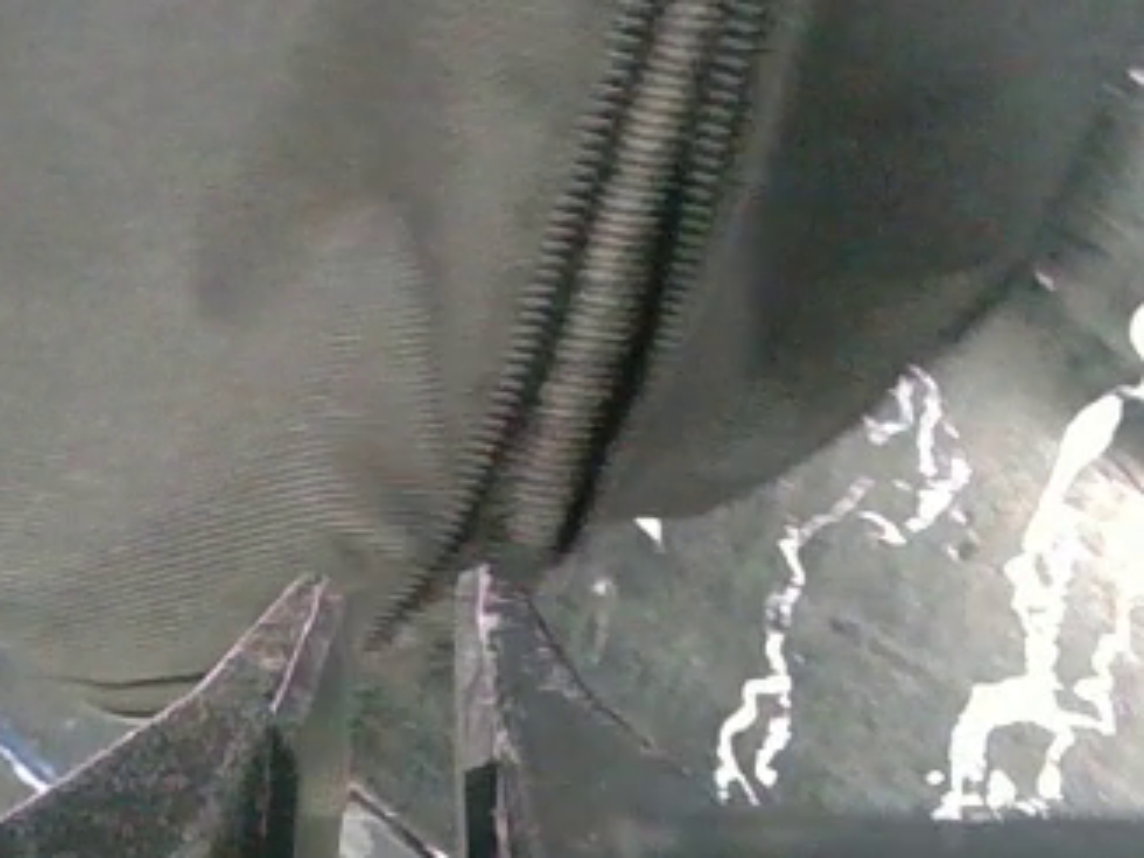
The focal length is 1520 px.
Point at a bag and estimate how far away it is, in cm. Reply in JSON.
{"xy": [313, 43], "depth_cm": 18.5}
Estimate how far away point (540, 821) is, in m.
0.083
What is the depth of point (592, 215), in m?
0.150
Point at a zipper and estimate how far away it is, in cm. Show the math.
Location: (662, 131)
Endpoints: (602, 78), (747, 129)
Size in the image = sqrt((747 - 602)**2 + (129 - 78)**2) = 154 px
True size ~ 1.4 cm
Depth = focal length * true size / size in the image = 1520 * 1.4 / 154 = 13.8 cm
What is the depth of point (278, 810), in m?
0.095
